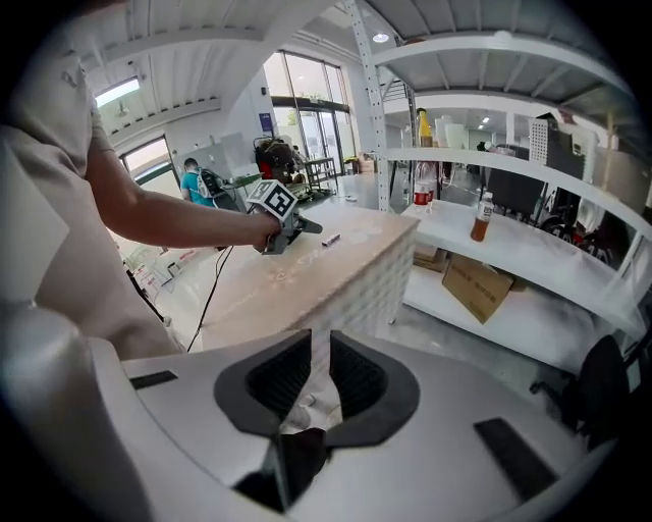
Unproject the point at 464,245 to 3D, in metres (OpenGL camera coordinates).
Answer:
(0.604, 0.053, -0.532)

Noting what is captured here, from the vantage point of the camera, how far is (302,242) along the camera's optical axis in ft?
1.886

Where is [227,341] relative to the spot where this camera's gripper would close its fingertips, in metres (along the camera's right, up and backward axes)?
(-0.202, -0.128, -0.172)

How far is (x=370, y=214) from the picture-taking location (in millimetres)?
679

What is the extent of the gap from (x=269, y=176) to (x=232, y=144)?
38.71 inches

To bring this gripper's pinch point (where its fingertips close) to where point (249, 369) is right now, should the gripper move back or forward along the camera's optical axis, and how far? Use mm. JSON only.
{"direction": "back", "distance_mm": 51}

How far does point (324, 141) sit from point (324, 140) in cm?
3.6

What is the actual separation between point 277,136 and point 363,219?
11.641 feet

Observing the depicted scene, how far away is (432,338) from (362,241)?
2.973ft

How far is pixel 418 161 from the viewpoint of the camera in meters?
0.710

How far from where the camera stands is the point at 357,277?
1.270 ft

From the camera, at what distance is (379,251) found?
0.437 meters

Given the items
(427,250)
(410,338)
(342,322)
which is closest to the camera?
(342,322)

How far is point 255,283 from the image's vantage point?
0.422 metres

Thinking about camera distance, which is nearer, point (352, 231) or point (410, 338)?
point (352, 231)

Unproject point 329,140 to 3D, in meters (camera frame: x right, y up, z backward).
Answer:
(0.173, 3.816, -4.316)

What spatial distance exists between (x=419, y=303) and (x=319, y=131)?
5286 millimetres

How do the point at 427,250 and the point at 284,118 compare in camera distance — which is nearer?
the point at 427,250

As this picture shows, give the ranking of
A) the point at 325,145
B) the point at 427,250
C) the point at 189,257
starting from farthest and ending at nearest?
the point at 325,145, the point at 189,257, the point at 427,250

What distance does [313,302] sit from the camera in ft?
1.087

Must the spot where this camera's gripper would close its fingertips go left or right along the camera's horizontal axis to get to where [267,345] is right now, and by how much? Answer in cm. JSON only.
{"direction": "left", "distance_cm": 2.6}

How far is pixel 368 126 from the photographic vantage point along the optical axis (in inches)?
190.10

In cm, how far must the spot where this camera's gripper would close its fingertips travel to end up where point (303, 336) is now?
1.4

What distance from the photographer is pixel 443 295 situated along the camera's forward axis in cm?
87.2

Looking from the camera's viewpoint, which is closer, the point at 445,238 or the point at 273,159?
the point at 445,238

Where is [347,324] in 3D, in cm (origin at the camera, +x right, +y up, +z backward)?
(7.3, -20.7, -44.9)

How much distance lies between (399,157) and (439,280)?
901mm
